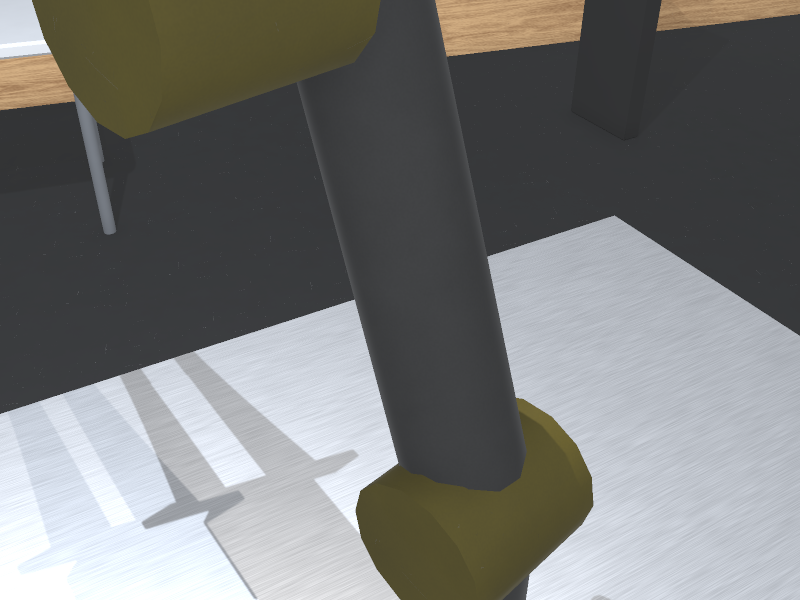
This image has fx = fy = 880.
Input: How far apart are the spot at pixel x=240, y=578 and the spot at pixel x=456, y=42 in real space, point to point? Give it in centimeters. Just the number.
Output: 269.5
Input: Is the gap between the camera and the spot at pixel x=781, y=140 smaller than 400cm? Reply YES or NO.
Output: YES
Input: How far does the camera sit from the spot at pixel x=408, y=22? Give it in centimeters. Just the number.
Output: 25.6
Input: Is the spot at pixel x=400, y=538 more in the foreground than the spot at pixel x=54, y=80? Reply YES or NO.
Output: YES
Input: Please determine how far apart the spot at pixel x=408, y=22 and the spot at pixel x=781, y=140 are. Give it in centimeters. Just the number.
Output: 247.8
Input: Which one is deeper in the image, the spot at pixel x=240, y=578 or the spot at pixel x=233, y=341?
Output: spot at pixel x=233, y=341
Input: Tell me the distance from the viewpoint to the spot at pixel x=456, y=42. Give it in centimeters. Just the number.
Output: 297.1
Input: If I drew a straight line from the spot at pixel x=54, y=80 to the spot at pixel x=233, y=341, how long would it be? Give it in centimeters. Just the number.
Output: 223.8
